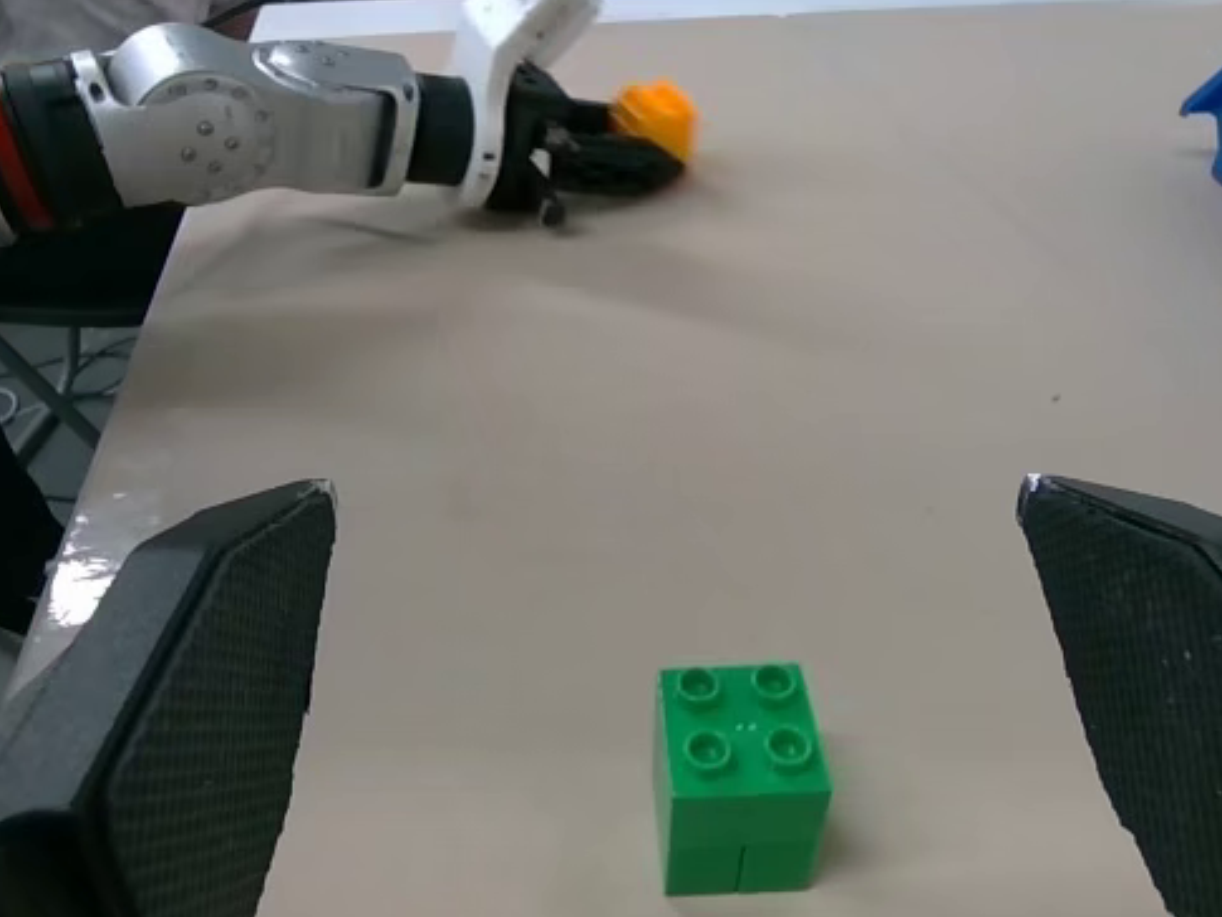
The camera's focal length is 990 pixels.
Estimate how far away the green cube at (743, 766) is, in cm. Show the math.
True size ≈ 4.6 cm
Endpoints: (740, 666), (749, 893)
Apparent size = √((749 - 740)² + (893 - 666)²) = 227 px
Depth = focal length · true size / apparent size = 990 · 4.6 / 227 = 20.1 cm
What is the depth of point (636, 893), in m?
0.203
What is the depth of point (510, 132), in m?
0.428
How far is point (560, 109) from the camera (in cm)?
43.7
